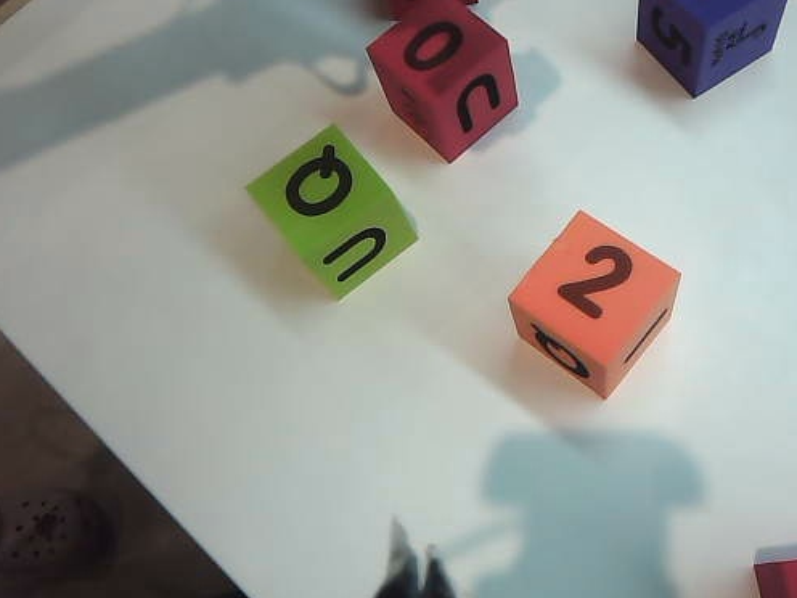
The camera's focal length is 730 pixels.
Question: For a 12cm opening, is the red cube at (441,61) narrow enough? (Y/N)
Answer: Y.

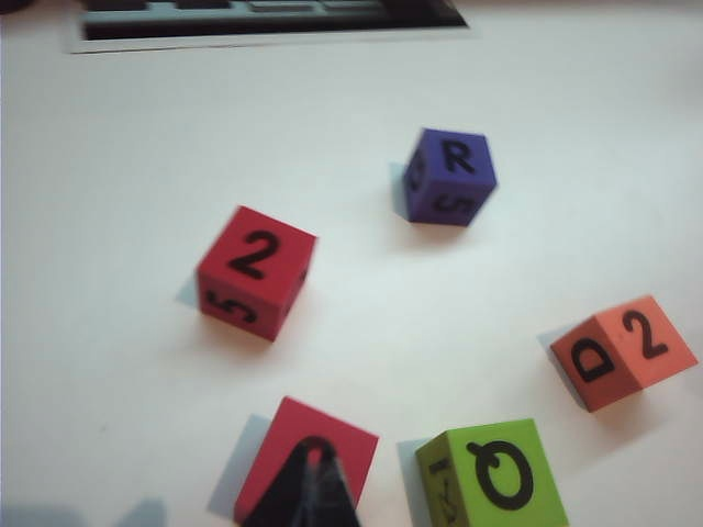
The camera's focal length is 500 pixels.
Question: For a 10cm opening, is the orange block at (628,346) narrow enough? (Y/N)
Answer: Y.

